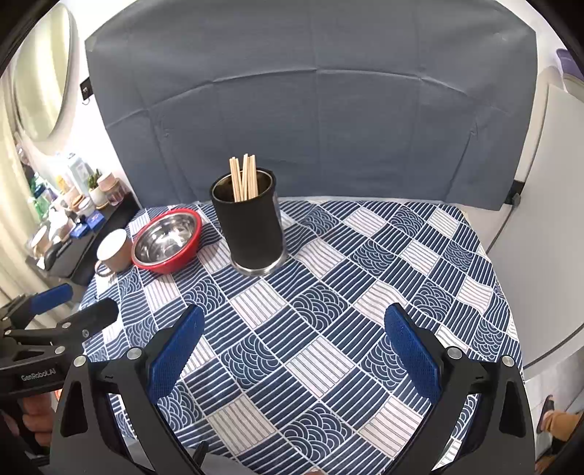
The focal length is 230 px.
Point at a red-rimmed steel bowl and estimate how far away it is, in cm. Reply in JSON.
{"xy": [167, 243], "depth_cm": 46.8}
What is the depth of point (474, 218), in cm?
46.3
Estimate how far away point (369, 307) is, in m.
0.348
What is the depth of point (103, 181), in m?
0.486
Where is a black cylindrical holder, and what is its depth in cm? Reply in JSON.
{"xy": [250, 223], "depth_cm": 33.7}
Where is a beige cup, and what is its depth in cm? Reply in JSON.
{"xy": [114, 251], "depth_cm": 40.0}
